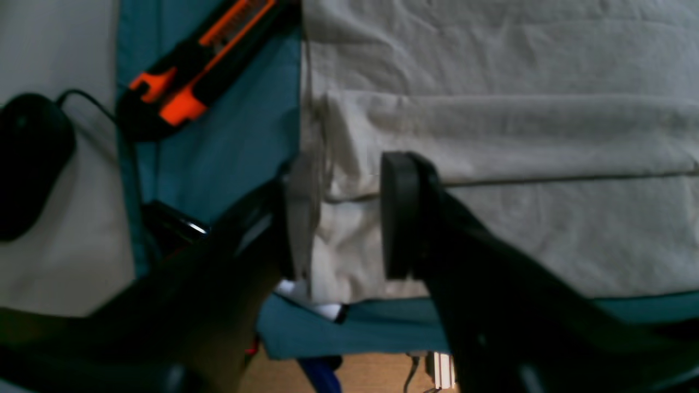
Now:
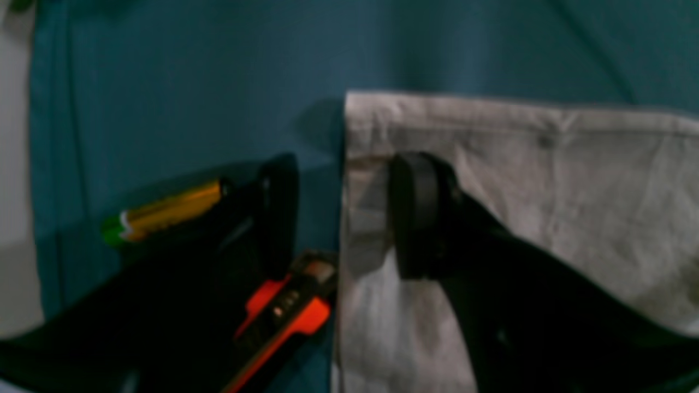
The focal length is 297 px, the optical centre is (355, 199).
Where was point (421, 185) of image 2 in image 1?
moved
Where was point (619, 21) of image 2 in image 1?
out of view
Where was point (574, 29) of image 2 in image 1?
out of view
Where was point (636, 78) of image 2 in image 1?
out of view
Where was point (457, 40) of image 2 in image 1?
out of view
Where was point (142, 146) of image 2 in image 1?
out of view
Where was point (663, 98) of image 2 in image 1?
out of view
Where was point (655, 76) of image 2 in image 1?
out of view
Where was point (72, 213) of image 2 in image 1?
out of view
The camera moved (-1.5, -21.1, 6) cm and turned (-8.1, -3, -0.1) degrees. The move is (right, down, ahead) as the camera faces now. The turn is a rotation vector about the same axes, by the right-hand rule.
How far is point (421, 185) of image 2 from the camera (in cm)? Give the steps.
Match in image 1: it moved, so can't triangulate
Depth ≈ 8.3 cm
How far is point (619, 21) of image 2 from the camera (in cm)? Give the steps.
Match in image 1: out of view, so can't triangulate
Depth ≈ 10.8 cm
